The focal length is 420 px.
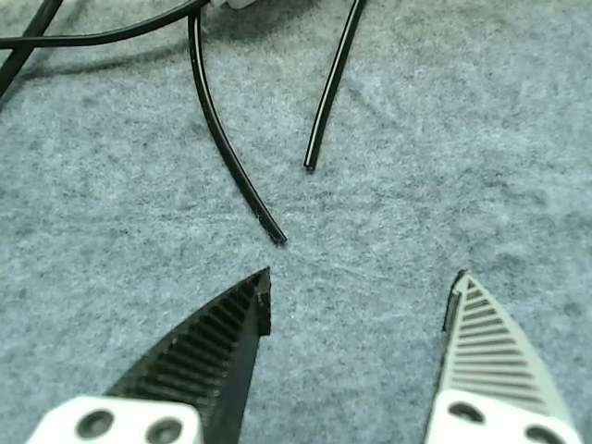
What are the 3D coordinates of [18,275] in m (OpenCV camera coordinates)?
(-0.100, 0.019, 0.150)

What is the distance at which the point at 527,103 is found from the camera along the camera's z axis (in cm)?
17.0

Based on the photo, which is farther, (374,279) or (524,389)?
(374,279)

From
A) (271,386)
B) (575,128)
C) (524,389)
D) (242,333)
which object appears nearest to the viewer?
(524,389)

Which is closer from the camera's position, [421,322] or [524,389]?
[524,389]

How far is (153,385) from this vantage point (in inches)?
3.21

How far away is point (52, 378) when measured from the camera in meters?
0.145

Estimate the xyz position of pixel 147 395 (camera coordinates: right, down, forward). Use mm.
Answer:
(-28, 33, 79)

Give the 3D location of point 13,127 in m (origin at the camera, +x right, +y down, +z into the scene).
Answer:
(-0.107, -0.036, 0.158)

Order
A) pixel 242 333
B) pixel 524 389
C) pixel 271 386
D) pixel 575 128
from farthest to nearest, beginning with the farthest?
pixel 575 128, pixel 271 386, pixel 242 333, pixel 524 389

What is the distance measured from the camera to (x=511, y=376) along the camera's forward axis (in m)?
0.084

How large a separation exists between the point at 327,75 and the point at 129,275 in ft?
0.355

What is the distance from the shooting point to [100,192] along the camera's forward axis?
0.512ft

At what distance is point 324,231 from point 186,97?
0.075 meters

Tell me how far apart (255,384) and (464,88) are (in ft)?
0.460

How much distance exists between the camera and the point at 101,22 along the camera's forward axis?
16.7 cm

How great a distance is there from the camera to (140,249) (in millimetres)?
153

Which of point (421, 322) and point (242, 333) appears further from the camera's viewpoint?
point (421, 322)

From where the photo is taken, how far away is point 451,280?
0.157 m

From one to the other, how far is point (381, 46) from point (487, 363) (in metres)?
0.131

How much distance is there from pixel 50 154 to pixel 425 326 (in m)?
0.154

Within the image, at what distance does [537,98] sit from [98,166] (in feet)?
0.575

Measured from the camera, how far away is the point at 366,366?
0.151 meters
